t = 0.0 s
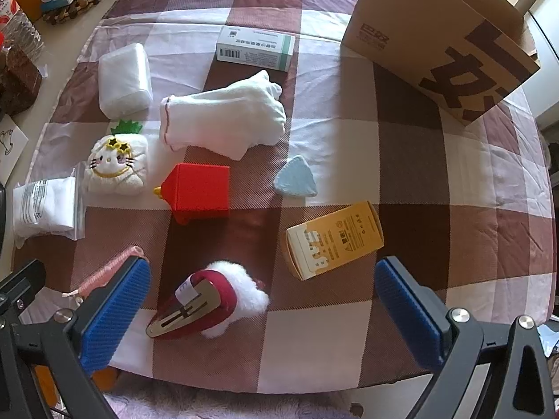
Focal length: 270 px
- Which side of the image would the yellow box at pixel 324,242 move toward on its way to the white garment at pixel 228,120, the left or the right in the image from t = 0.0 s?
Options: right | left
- left
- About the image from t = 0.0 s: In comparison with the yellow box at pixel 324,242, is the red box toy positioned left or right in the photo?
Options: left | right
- left
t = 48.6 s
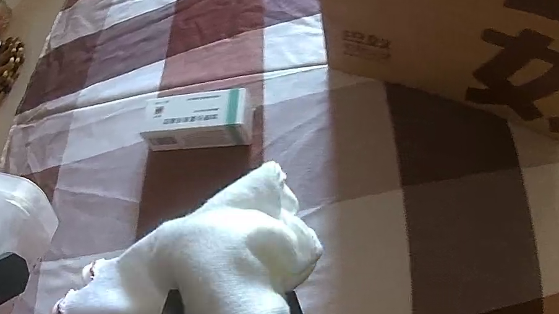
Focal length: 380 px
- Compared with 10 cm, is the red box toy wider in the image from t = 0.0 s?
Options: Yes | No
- No
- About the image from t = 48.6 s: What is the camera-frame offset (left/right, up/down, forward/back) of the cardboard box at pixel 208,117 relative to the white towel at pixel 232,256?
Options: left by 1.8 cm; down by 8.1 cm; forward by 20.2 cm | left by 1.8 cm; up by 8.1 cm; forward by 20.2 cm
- left by 1.8 cm; up by 8.1 cm; forward by 20.2 cm
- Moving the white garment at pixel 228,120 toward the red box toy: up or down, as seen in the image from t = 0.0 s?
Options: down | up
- down
